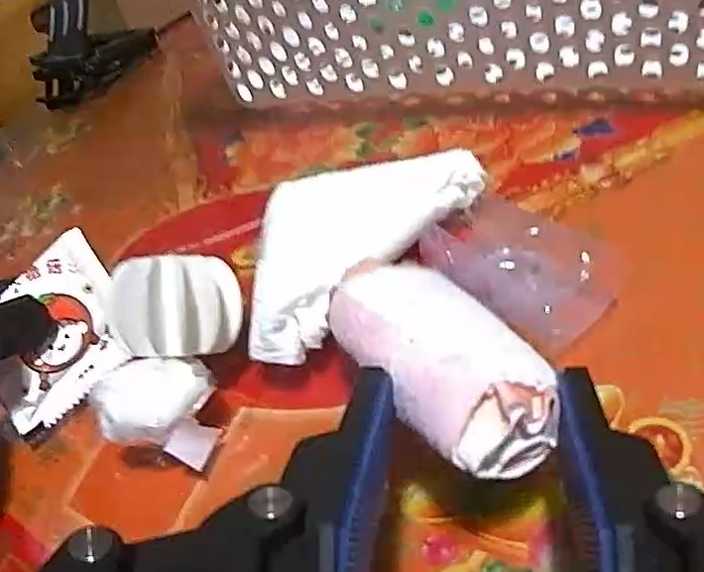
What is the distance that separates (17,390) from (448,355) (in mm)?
174

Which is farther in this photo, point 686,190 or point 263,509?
point 686,190

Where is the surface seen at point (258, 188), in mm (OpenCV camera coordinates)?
(-44, -44, 280)

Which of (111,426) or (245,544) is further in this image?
(111,426)

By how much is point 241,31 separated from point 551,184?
0.558 ft

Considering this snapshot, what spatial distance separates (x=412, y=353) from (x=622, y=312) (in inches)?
2.96

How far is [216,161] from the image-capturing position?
313 millimetres

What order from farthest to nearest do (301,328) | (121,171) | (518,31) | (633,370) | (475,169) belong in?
1. (121,171)
2. (518,31)
3. (475,169)
4. (301,328)
5. (633,370)

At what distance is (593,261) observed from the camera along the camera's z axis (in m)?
0.18

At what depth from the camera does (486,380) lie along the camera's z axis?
0.11 meters

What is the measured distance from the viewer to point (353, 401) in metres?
0.11

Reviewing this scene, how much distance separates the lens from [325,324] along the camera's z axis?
0.18m

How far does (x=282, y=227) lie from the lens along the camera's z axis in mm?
203

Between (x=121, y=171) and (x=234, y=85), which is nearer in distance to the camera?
(x=234, y=85)

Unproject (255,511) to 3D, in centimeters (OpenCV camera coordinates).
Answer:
(-1.4, 3.1, 8.1)

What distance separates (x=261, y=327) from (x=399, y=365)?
6.0 cm

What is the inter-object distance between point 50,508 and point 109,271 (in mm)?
121

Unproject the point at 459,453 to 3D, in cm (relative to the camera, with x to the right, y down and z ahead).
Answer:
(2.0, 3.3, 11.3)

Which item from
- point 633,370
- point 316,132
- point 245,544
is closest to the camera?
point 245,544

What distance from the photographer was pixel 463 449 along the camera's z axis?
11.2 centimetres

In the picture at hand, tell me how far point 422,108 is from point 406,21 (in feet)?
0.18

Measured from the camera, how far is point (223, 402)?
193 mm

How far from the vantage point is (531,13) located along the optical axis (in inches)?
8.57
